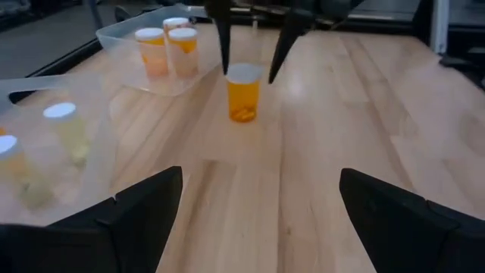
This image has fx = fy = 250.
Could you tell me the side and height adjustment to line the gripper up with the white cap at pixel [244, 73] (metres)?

left by 0.011 and up by 0.028

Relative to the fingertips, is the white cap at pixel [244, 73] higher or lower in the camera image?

higher

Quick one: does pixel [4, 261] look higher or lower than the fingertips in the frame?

lower

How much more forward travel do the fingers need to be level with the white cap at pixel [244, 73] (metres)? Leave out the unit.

0.220

